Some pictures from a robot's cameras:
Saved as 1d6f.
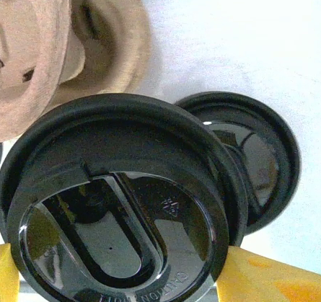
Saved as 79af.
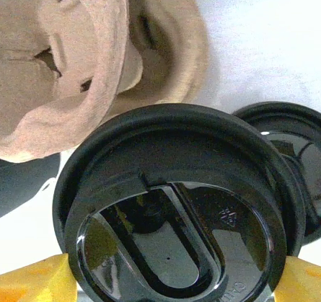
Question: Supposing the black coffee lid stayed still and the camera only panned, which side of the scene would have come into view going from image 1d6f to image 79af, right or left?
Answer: left

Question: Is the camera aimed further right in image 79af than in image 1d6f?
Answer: no

